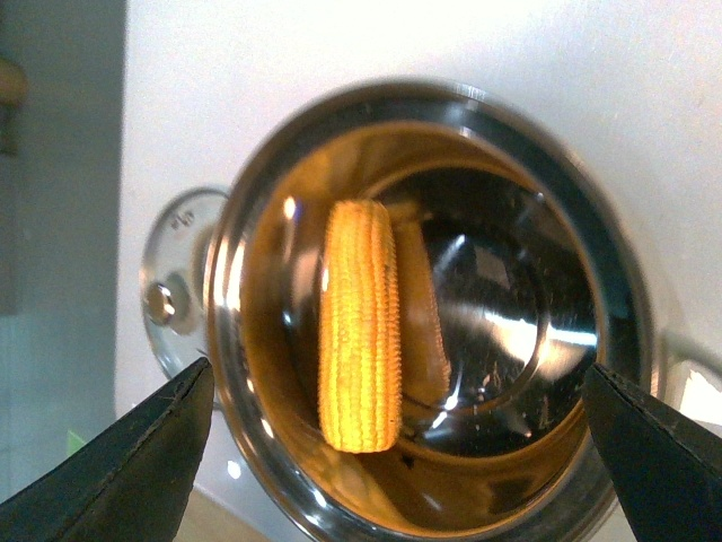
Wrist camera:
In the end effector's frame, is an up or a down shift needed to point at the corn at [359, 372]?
Down.
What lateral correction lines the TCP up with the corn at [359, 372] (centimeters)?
Left: 1.0 cm.
